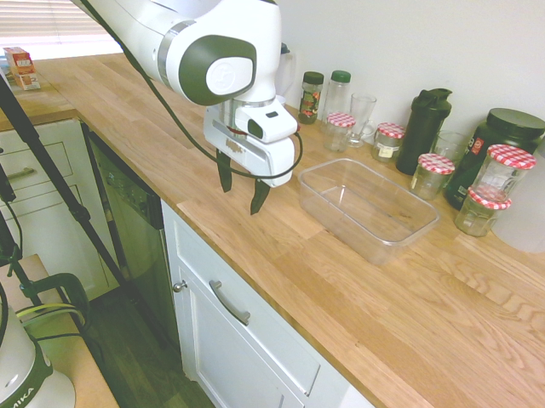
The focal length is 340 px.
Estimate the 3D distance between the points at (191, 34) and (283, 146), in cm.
19.5
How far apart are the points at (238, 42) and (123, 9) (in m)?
0.14
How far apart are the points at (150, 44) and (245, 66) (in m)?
0.12
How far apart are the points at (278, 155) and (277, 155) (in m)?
0.004
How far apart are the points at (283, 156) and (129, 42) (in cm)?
25.6
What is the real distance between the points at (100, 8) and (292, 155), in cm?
30.6
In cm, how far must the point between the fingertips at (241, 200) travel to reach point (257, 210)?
4.9
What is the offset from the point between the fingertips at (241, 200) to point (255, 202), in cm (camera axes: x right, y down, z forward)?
2.9, 0.5, -5.1
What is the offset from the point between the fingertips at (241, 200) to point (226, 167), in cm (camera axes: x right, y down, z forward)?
-2.7, -6.2, -2.0
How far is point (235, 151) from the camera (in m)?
0.57
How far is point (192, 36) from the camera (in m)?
0.38
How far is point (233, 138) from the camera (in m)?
0.57
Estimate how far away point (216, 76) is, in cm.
39.7
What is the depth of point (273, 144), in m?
0.50
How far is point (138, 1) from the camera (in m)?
0.41
